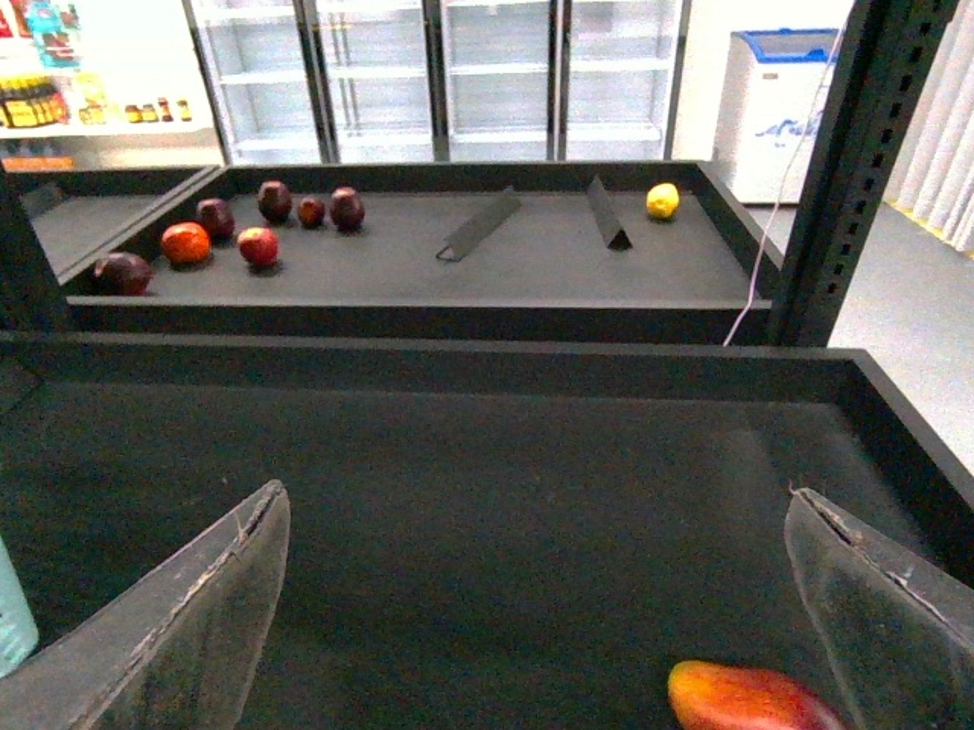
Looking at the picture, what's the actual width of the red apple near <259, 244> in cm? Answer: 6.8 cm
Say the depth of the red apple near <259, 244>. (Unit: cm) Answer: 111.5 cm
